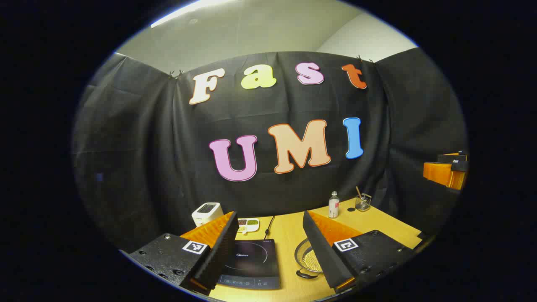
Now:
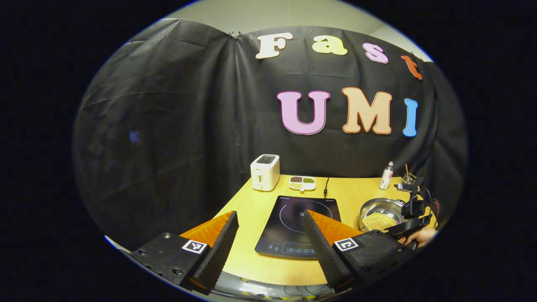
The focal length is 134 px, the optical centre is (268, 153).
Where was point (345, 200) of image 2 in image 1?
[288, 237]
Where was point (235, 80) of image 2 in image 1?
[173, 129]
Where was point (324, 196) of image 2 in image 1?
[265, 236]
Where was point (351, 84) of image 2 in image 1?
[279, 121]
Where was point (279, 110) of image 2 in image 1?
[213, 160]
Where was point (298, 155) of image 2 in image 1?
[237, 201]
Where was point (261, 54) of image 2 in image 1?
[194, 99]
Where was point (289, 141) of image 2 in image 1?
[228, 188]
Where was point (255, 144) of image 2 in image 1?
[198, 193]
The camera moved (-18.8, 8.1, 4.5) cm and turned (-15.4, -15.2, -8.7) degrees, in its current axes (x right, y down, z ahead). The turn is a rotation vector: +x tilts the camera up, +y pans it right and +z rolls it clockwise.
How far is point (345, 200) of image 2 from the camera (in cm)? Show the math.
Match in image 1: (288, 237)
Lens distortion: too large to triangulate
Depth ≈ 54.5 cm
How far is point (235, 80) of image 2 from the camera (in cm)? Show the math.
Match in image 1: (173, 129)
Lens distortion: too large to triangulate
Depth ≈ 79.0 cm
